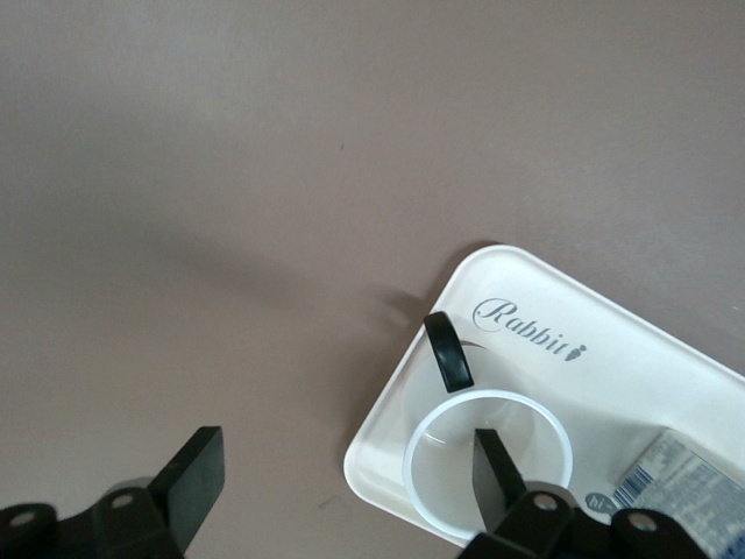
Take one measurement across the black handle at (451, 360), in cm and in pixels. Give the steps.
Actual span ≈ 4.6 cm
Edges: (435, 314), (461, 388)
Apparent span = √((461 − 435)² + (388 − 314)²) = 78 px
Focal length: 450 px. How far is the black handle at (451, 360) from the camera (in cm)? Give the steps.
Distance from the camera = focal length × actual span / apparent span = 450 × 4.6 / 78 = 26.5 cm
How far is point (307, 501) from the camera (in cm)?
35.6
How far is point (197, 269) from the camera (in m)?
0.317
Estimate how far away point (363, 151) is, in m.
0.300
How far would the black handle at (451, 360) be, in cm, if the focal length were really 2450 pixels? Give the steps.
Distance from the camera = focal length × actual span / apparent span = 2450 × 4.6 / 78 = 144.5 cm
